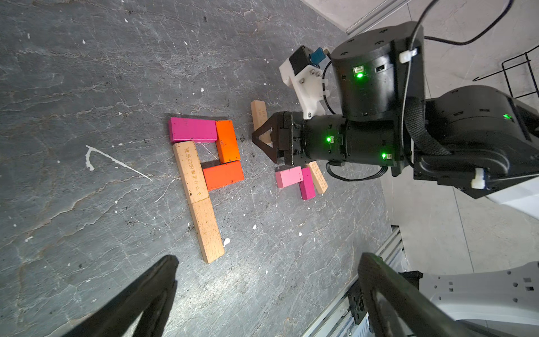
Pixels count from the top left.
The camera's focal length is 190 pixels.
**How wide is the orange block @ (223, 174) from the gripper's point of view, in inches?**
1.2 inches

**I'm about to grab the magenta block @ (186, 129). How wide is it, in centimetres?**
2.8 centimetres

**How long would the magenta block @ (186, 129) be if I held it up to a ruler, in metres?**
0.060 metres

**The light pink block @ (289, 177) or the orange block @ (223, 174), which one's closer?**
the orange block

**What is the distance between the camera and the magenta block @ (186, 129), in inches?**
9.7 inches

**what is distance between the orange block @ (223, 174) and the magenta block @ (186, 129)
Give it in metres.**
0.076 metres

